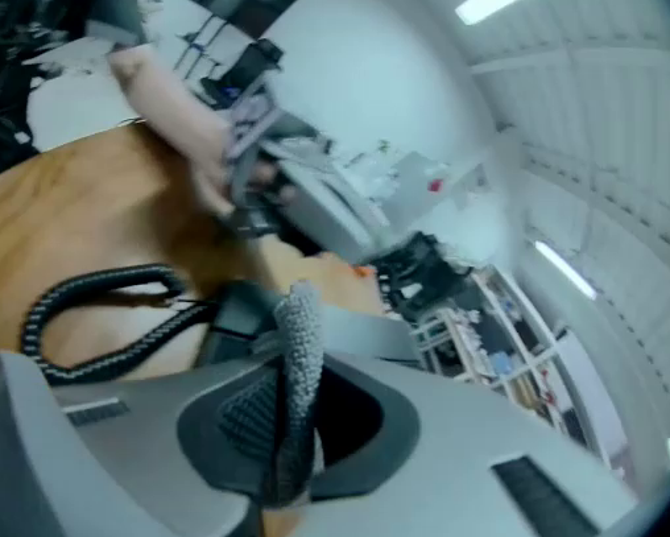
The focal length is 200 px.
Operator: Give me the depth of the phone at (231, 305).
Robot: About 0.14 m
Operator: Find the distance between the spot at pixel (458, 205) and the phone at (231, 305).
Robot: About 3.30 m
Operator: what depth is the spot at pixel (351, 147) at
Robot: About 2.17 m
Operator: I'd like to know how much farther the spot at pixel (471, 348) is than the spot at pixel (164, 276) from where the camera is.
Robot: About 2.23 m
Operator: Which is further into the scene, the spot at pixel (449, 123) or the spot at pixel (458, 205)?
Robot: The spot at pixel (458, 205)
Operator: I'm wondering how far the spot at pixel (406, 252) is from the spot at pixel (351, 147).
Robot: About 1.58 m
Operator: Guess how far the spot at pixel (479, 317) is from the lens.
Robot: About 3.01 m
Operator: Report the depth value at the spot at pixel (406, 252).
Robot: About 2.74 m
